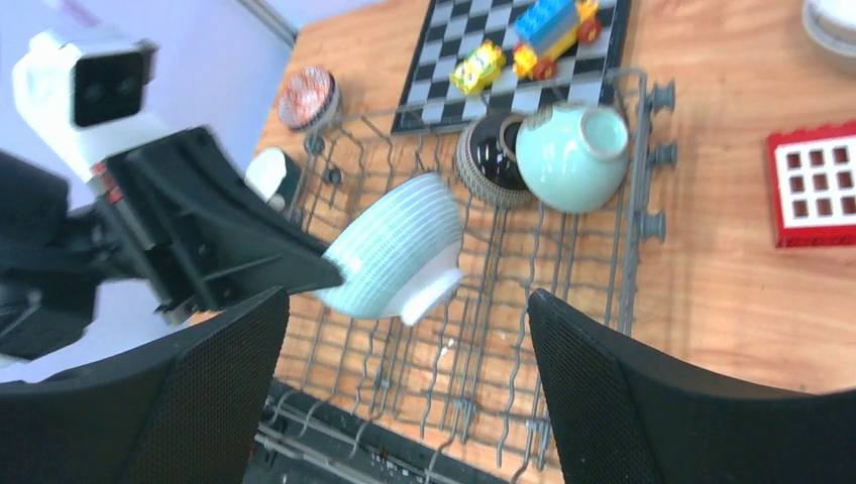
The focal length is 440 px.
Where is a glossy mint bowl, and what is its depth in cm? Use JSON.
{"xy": [394, 252], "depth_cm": 23.6}
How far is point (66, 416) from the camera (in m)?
0.06
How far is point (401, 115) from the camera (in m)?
0.66
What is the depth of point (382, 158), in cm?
67.8
